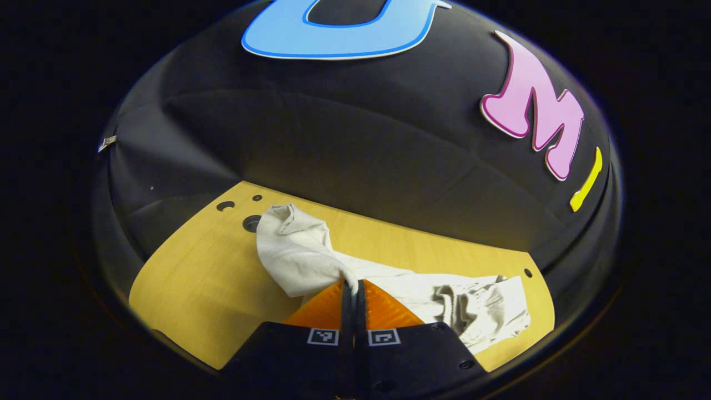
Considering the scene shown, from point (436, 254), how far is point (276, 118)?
43.8 centimetres

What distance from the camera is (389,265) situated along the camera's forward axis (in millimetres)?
302

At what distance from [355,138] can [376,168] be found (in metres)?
0.068

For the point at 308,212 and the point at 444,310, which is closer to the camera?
the point at 444,310

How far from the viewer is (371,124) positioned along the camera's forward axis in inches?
8.93

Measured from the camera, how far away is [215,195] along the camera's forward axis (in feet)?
1.217

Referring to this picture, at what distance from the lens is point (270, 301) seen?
191 mm

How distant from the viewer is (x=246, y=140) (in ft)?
0.891

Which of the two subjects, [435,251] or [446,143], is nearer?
[446,143]

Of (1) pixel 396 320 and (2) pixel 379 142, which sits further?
(2) pixel 379 142

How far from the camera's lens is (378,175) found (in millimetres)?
298

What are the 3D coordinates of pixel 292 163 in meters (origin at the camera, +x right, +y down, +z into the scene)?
(-0.117, -0.085, 0.308)

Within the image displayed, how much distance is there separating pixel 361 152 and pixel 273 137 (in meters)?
0.156

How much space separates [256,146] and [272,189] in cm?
13.7

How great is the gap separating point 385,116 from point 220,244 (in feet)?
1.156

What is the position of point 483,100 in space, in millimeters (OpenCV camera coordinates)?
(178, -162, 156)

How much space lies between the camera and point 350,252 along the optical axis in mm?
314

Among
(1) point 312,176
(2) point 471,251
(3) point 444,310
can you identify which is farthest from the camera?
(2) point 471,251

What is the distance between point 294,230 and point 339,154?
167mm

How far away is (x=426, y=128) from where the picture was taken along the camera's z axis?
0.216 m

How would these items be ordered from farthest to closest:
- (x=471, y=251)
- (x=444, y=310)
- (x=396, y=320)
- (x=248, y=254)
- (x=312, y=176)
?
(x=471, y=251) > (x=312, y=176) > (x=248, y=254) > (x=444, y=310) > (x=396, y=320)

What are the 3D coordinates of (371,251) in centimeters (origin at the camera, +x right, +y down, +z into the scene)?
(3.2, 10.3, 32.9)

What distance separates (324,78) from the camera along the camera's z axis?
0.583 ft
